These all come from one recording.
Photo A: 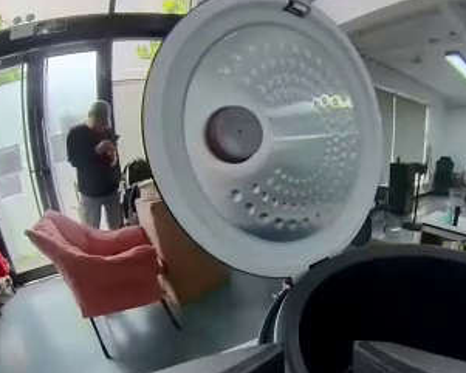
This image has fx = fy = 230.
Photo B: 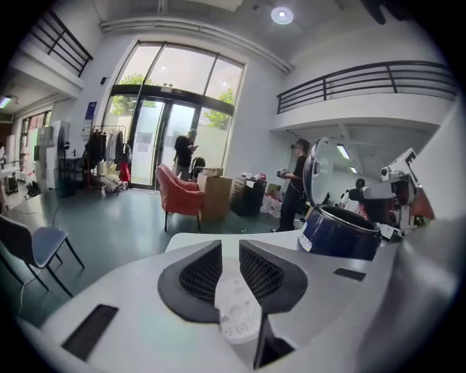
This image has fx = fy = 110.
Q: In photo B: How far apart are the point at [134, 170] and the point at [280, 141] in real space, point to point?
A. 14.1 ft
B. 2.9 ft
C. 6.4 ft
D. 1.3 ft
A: A. 14.1 ft
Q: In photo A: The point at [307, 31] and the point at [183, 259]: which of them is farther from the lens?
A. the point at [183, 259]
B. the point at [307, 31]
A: A. the point at [183, 259]
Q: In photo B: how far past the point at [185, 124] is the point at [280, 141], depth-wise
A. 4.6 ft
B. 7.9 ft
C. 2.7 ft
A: C. 2.7 ft
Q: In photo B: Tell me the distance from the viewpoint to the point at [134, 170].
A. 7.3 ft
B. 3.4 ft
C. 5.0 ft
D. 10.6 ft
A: A. 7.3 ft
